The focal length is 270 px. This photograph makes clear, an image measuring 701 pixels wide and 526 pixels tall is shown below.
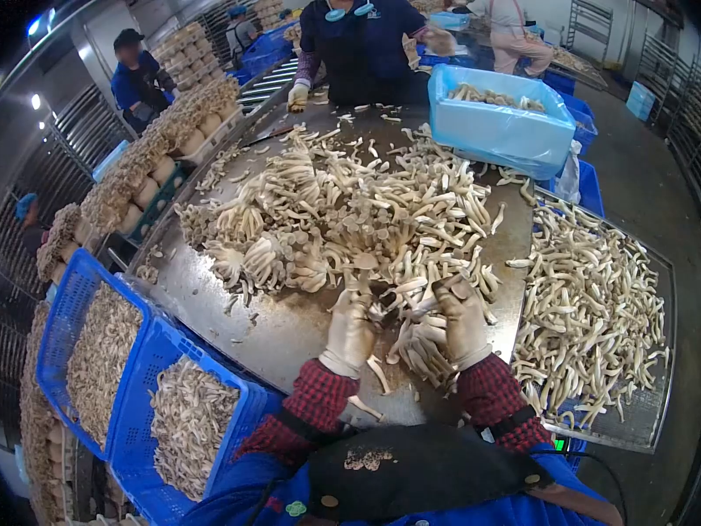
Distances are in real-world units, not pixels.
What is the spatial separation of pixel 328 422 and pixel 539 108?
971mm

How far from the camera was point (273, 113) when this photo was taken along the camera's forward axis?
1.29 m

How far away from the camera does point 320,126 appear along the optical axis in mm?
1080

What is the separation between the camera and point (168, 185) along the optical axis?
3.384 ft

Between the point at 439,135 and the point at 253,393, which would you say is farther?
the point at 439,135

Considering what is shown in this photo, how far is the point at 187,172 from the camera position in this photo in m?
1.07

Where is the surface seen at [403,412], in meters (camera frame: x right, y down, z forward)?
(0.106, 0.305, 0.483)

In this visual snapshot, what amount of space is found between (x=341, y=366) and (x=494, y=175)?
0.75 m

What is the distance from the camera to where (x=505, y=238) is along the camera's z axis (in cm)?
63.7

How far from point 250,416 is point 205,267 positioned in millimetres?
537

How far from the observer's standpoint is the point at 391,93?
1101mm

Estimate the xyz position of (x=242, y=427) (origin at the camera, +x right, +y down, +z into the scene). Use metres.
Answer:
(-0.230, 0.334, 0.450)

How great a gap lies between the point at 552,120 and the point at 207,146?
1425 mm

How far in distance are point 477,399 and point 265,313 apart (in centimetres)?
54.6

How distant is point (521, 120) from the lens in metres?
0.53

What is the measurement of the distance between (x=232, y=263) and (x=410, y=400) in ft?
1.88

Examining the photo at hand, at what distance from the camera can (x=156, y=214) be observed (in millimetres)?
1001

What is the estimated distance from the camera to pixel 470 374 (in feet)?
1.09

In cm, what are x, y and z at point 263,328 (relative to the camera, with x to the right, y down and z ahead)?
(-22.8, 16.7, 66.0)

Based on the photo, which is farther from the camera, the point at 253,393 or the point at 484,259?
the point at 484,259

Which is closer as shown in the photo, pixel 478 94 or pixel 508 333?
pixel 508 333

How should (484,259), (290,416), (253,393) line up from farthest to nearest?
(484,259), (253,393), (290,416)

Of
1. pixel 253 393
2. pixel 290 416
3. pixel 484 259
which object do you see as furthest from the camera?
pixel 484 259
